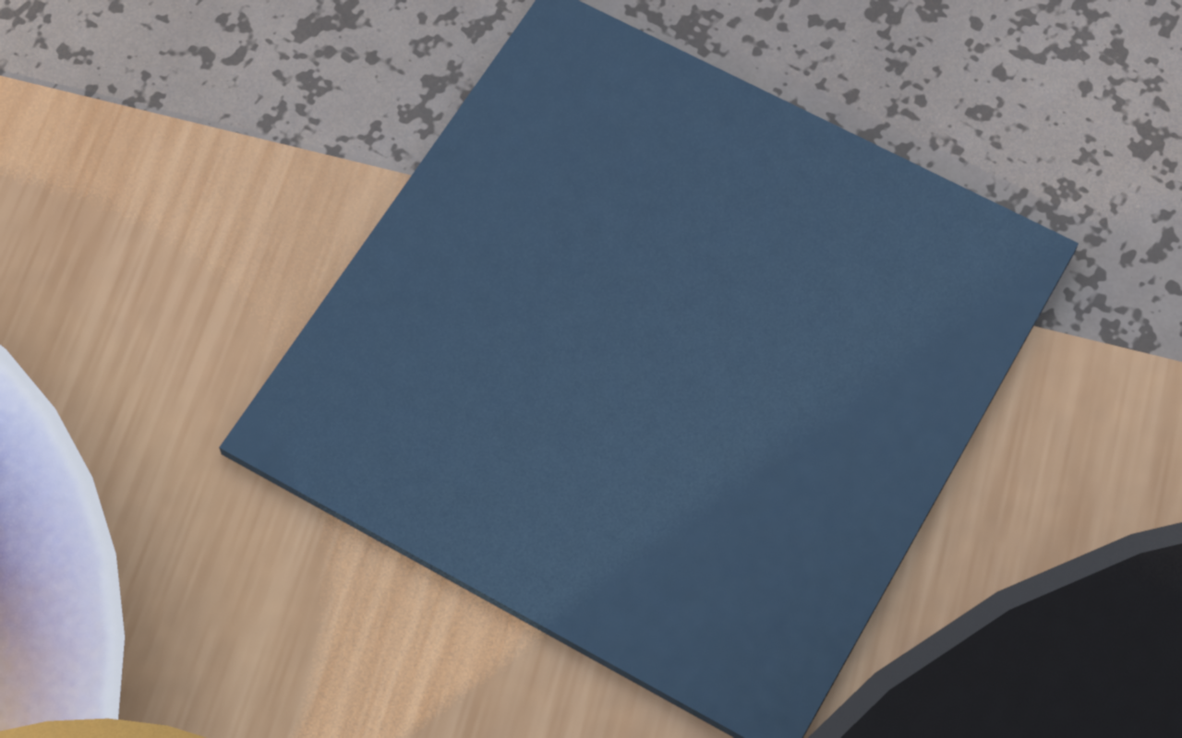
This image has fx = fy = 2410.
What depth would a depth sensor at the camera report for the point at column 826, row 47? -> about 0.422m
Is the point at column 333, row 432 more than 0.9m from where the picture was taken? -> nope
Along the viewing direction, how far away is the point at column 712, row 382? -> about 0.389m
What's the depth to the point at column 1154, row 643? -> about 0.341m
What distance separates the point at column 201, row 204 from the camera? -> about 0.406m
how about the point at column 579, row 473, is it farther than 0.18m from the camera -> yep
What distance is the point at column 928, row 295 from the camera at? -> about 0.396m
